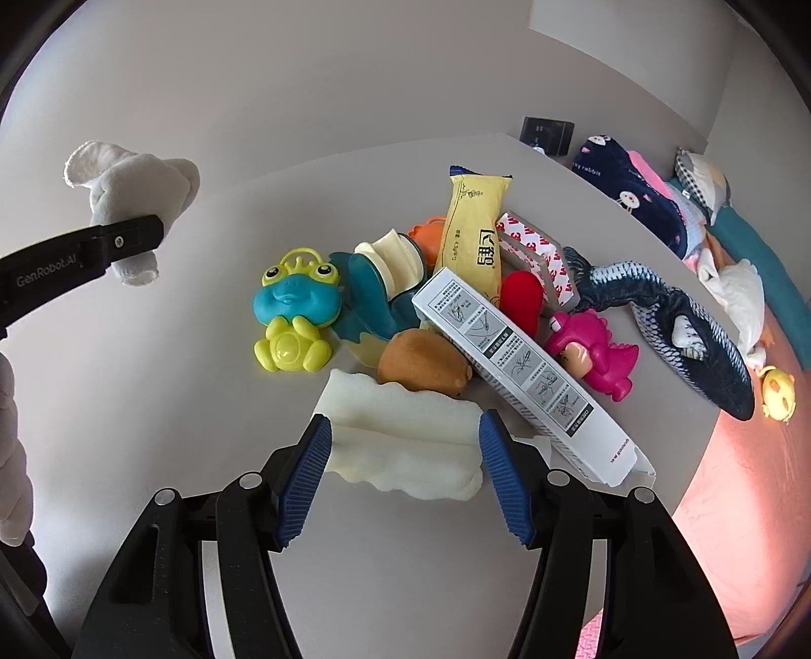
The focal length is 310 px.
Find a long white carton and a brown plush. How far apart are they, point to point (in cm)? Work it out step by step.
Long white carton: pixel (530, 380), depth ≈ 13.8 cm
Brown plush: pixel (420, 360), depth ≈ 14.5 cm
Offset in the image plane ≈ 5.3 cm
Depth offset = 14.5 - 13.8 = 0.7 cm
Distance = √(offset in the image plane² + depth offset²) = √(5.3² + 0.7²) = 5.3 cm
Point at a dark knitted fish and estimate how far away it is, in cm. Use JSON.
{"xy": [637, 289], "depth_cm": 16.7}
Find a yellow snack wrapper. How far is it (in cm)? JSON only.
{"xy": [469, 248], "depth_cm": 18.3}
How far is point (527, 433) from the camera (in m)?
0.161
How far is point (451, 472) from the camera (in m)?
0.127
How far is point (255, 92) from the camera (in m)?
0.224
